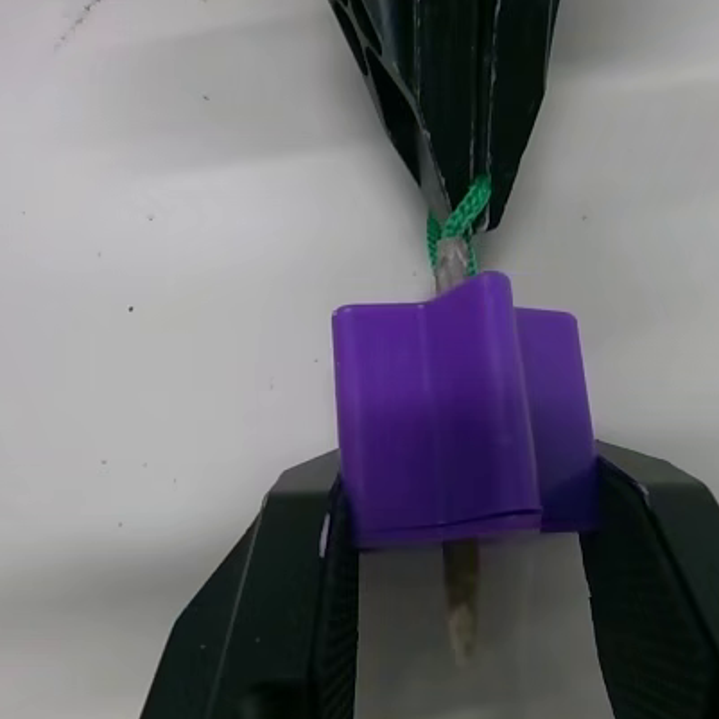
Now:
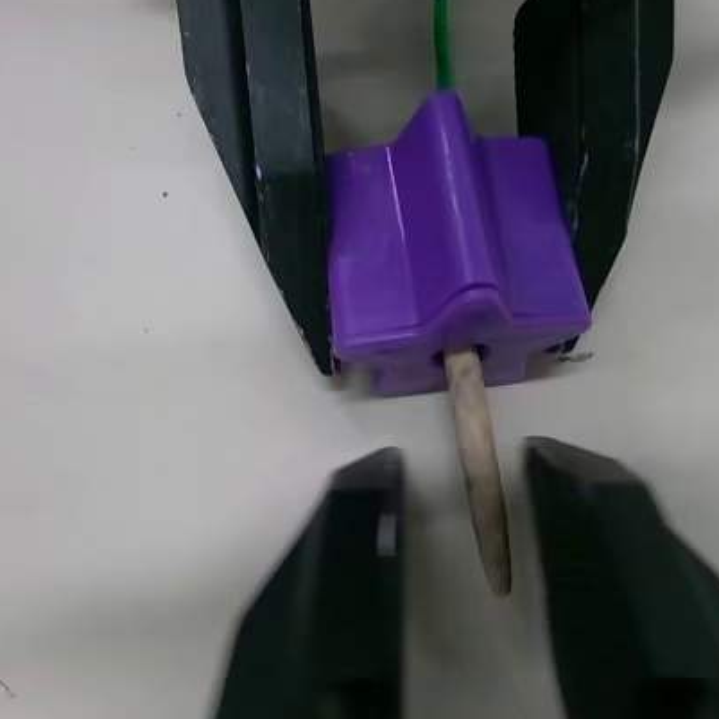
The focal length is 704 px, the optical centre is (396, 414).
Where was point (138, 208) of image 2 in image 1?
[101, 327]
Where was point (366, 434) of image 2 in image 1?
hidden
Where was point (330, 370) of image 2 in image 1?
moved
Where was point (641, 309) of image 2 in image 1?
hidden
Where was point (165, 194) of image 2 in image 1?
[130, 312]
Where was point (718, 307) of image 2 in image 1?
[706, 464]
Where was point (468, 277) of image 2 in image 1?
moved
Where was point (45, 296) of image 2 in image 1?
out of view
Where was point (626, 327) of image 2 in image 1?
hidden
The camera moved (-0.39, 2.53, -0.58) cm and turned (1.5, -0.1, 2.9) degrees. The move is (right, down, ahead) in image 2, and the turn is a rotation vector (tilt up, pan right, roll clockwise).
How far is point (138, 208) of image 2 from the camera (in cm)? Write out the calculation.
Match in image 1: (101, 327)
Lens distortion: small
Without the rotation = (101, 327) rotated by (-1.5, 0.1, -2.9) degrees = (100, 361)
Shift in y = 361 − 208 = 153 px
Pixels from centre = 361 − 414 = -53 px
Depth = (focal length × move down − pixels from centre × move ahead) / shift = (704 × 2.53 − (-53) × (-0.58)) / 153 = (1781.12 − 30.74) / 153 = 1750.38 / 153 = 11.4 cm
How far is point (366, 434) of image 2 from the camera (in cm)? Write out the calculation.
Match in image 1: hidden, so can't triangulate
Depth ≈ 10.5 cm
